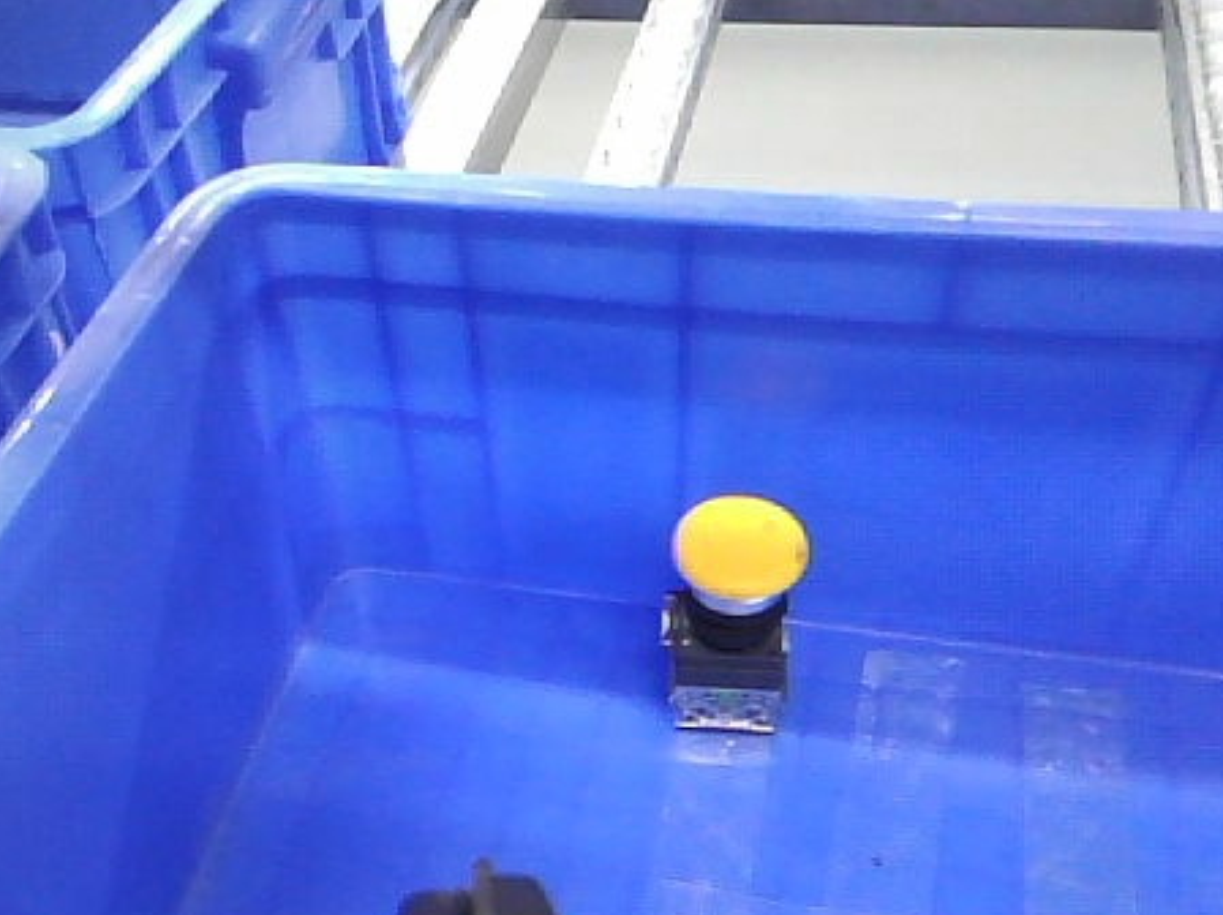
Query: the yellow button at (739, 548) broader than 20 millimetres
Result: yes
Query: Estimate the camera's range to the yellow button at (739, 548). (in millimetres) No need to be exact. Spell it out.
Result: three hundred seventy-one millimetres
